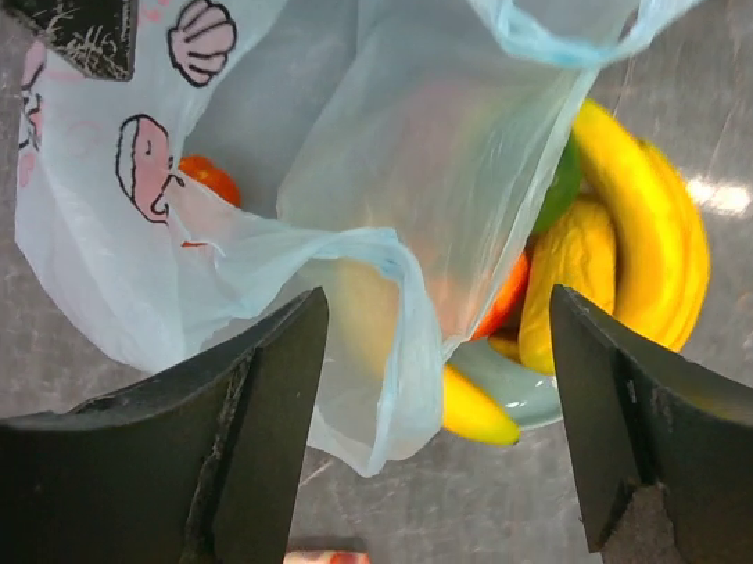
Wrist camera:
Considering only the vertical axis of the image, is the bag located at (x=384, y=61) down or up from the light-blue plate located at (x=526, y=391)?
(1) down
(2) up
2
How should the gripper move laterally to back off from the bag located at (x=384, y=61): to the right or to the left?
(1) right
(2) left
1
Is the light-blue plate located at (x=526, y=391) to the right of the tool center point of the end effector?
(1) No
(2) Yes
2
